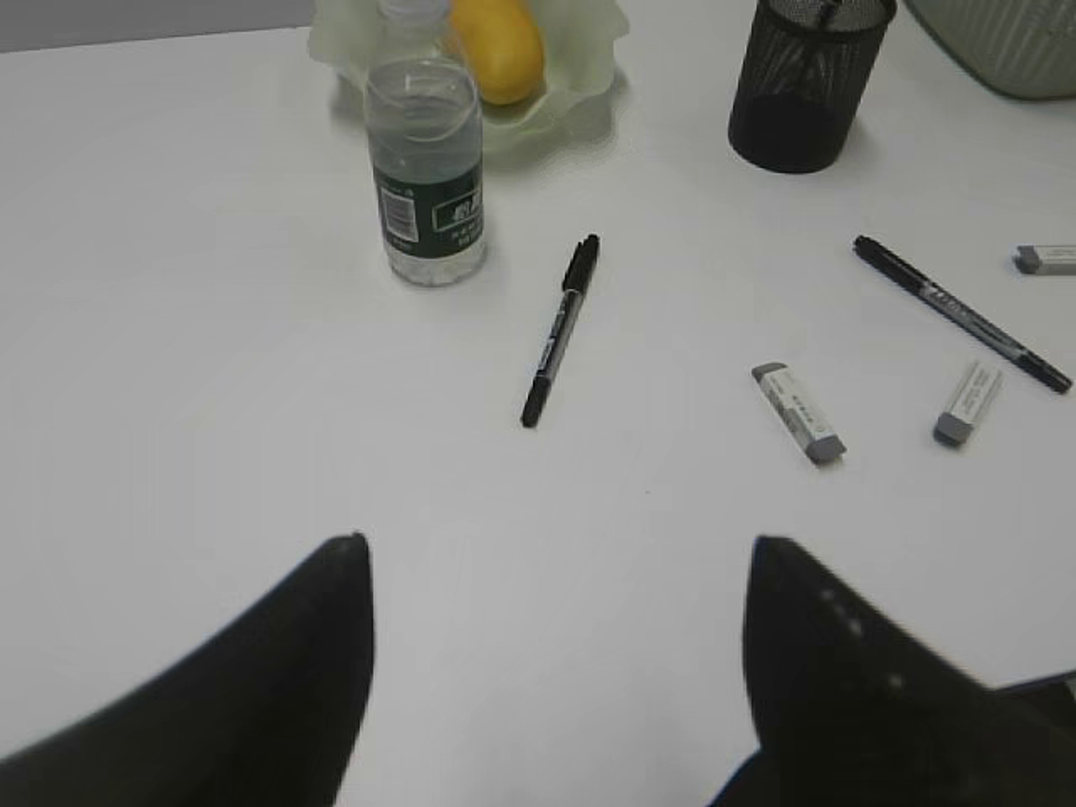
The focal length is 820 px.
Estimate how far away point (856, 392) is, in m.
0.441
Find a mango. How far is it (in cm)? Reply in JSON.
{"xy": [498, 32], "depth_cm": 56.5}
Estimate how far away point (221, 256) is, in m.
0.490
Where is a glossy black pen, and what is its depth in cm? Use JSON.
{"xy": [577, 278], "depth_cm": 47.3}
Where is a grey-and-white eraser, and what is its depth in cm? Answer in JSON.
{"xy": [981, 382], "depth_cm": 43.3}
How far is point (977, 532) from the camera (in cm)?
39.2
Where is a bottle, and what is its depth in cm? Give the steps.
Location: (424, 110)
Edges: (369, 144), (482, 141)
Apparent span = sqrt((482 - 369)**2 + (144 - 141)**2) = 113 px
Real span ~ 5.6 cm
Distance from the camera = focal length * real span / apparent span = 820 * 5.6 / 113 = 40.6 cm
